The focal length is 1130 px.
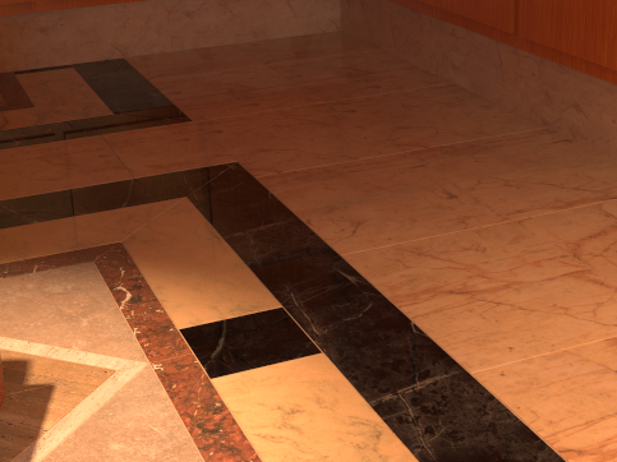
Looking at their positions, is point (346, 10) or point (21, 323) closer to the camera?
point (21, 323)

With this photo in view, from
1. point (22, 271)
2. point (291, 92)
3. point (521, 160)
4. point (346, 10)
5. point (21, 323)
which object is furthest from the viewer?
point (346, 10)

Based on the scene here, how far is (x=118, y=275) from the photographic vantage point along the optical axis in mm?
2788

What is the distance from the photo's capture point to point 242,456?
6.68ft

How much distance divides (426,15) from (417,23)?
9 centimetres

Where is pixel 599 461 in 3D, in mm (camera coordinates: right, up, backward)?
(502, -396, -1967)

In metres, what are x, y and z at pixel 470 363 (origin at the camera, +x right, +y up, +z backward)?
(0.33, -0.27, -2.30)

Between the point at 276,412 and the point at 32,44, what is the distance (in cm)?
305

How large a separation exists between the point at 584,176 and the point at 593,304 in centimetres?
85

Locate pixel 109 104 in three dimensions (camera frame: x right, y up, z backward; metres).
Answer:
(-0.75, 0.48, -4.24)

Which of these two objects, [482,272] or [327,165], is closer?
[482,272]

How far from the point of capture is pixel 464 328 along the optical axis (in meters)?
2.44

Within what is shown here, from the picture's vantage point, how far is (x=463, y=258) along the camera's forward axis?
278 cm

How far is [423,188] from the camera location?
3.25m

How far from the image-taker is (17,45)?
4752 millimetres

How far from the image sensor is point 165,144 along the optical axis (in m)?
3.74

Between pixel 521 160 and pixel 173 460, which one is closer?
pixel 173 460

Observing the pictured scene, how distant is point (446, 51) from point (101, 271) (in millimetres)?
1998

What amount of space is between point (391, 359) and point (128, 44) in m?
2.96

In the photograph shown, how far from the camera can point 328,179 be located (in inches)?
132

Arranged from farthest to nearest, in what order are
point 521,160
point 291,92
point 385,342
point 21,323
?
point 291,92 → point 521,160 → point 21,323 → point 385,342

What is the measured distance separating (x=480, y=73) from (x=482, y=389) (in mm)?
2114

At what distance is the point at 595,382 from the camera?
221cm
